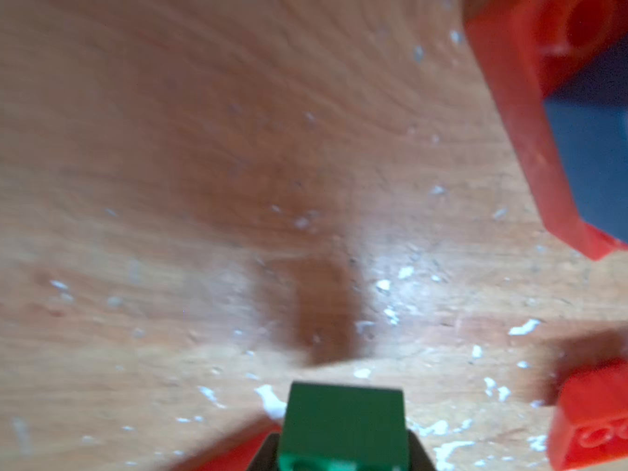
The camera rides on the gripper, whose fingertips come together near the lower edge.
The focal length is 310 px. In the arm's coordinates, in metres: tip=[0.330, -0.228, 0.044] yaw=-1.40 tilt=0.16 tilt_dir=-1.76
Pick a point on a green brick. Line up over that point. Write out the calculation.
Green brick: at (343, 414)
Spot straight below the gripper: (336, 446)
Offset right in the image ≈ 0.002 m
Offset up in the image ≈ 0.015 m
Image right, in the arm's axes = (cos(yaw), sin(yaw)) = (cos(-1.40), sin(-1.40)) = (0.170, -0.985)
Image up, in the arm's axes = (-sin(yaw), cos(yaw)) = (0.985, 0.170)
Move = offset right * image right + offset up * image up = 0.002 * (0.170, -0.985) + 0.015 * (0.985, 0.170) = (0.015, 0.001) m
New position = tip + move = (0.330, -0.228) + (0.015, 0.001) = (0.345, -0.227) m
Distance to move = sqrt(0.015^2 + 0.001^2) = 0.015 m
Already lined up (within 0.02 m)? 0.015 < 0.02, so yes
